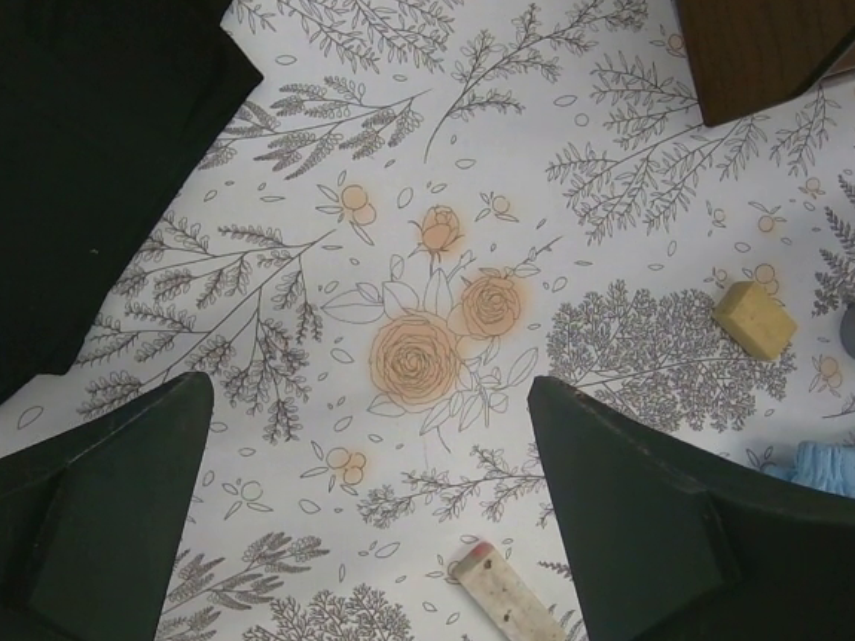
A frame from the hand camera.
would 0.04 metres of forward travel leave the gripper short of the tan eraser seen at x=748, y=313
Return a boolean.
true
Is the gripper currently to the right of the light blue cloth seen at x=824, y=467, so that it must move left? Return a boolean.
false
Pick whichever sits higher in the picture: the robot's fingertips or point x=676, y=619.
the robot's fingertips
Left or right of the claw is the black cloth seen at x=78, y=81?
left
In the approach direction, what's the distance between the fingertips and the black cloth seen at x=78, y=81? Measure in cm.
approximately 11.4 centimetres
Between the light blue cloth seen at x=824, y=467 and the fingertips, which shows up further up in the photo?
the fingertips
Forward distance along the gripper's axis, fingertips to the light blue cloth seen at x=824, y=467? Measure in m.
approximately 0.027 metres
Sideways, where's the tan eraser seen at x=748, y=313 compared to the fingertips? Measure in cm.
right by 17.1 centimetres
